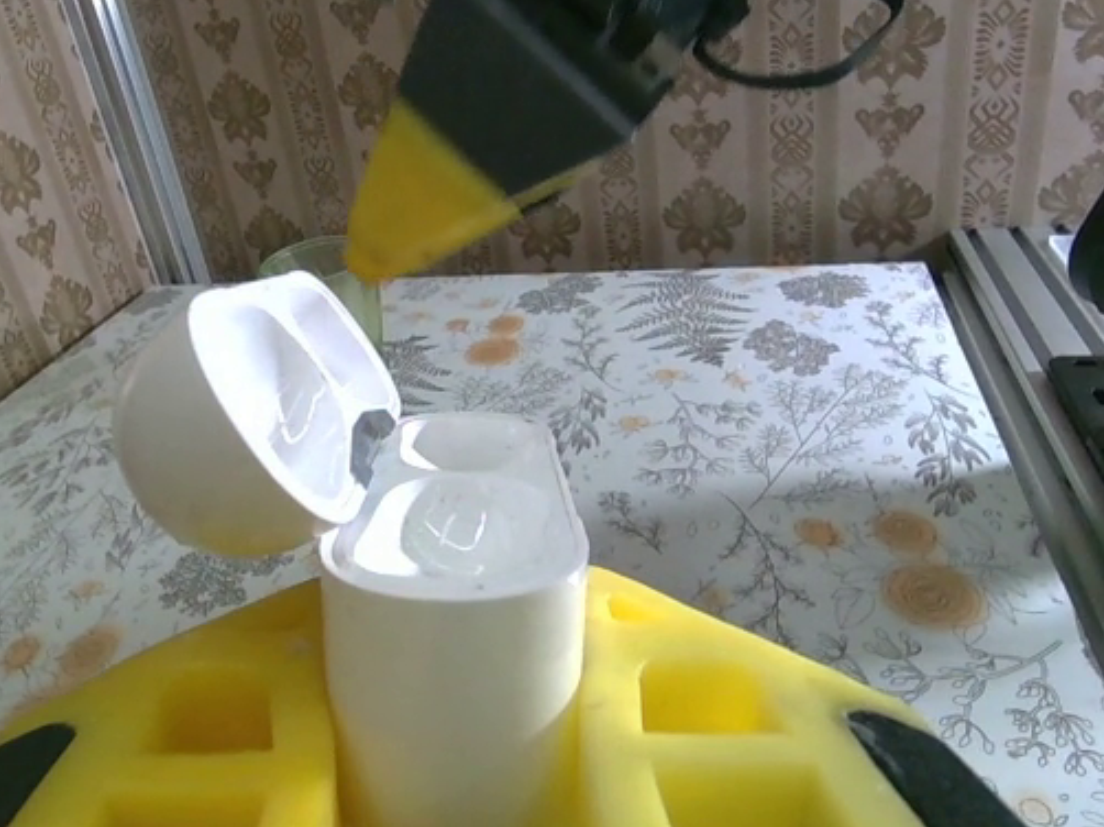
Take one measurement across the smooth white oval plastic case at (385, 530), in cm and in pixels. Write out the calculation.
Physical span ≈ 4.5 cm
Edges: (227, 289), (549, 780)
Span in pixels = √((549 − 227)² + (780 − 289)²) = 587 px
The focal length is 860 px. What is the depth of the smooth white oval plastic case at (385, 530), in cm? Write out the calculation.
Distance from the camera = focal length × physical span / span in pixels = 860 × 4.5 / 587 = 6.6 cm
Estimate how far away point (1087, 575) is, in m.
0.367
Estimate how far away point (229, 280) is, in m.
0.927
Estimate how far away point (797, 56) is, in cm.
65.3
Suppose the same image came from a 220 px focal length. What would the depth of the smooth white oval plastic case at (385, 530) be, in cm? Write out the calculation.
Distance from the camera = focal length × physical span / span in pixels = 220 × 4.5 / 587 = 1.7 cm
